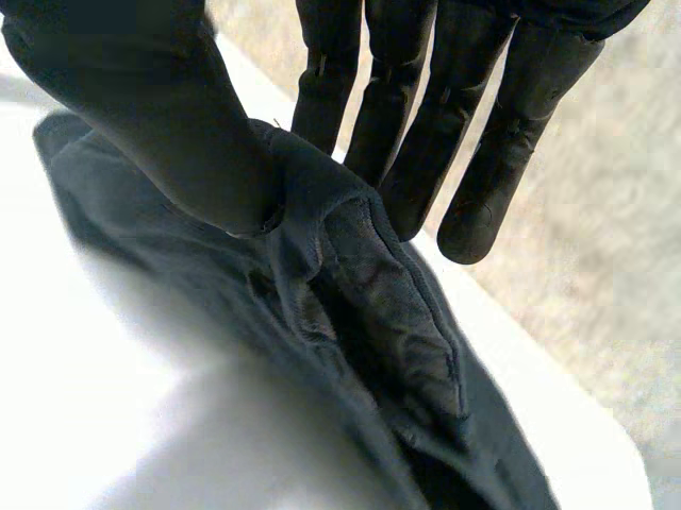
Where along the depth axis is pixel 619,354, counting from the camera? Reply in plain English. 637 mm from the camera.
What's the spatial distance between pixel 619,354 and pixel 527,176? Reply in plain English. approx 307 mm
Estimate the true distance between pixel 225,46 and pixel 655,91. Reply in plain English. roughly 765 mm
Give me the range from the camera to pixel 225,46. Reply in plain English. Approximately 872 mm.
